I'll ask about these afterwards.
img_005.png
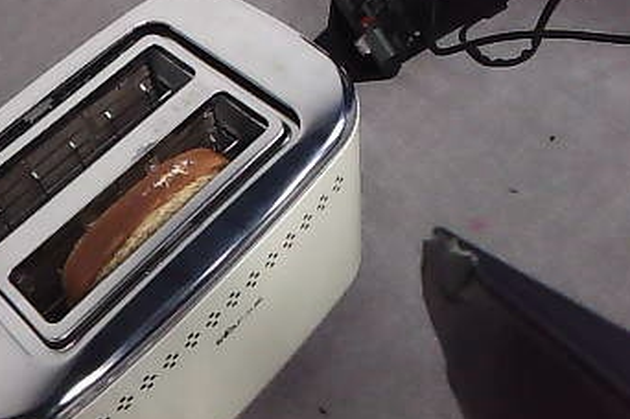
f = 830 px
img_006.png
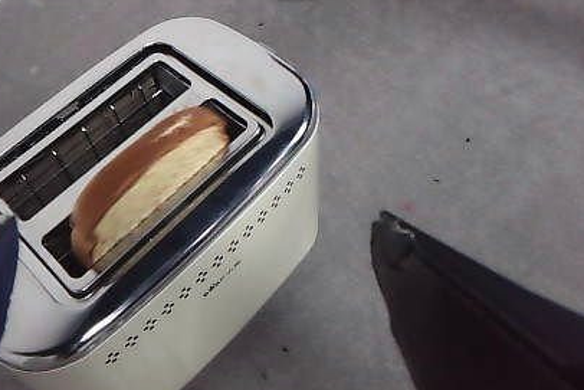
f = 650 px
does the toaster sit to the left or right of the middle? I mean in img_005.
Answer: left
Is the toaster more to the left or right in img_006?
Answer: left
